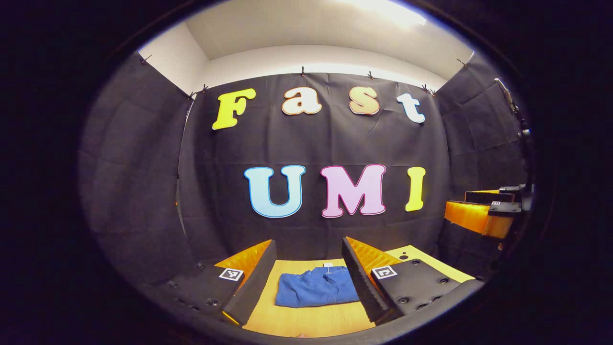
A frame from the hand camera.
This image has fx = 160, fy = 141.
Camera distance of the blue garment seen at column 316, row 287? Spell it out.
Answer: Forty-nine centimetres.
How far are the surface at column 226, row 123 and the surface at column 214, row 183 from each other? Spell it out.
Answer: Forty-four centimetres.
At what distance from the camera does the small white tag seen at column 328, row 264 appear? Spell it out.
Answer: Seventy-two centimetres.
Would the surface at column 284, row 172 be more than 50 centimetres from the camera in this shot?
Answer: Yep.
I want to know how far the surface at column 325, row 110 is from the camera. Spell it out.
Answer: Eighty-three centimetres.
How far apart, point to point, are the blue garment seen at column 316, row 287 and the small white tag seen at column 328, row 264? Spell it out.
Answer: Twenty-five centimetres.
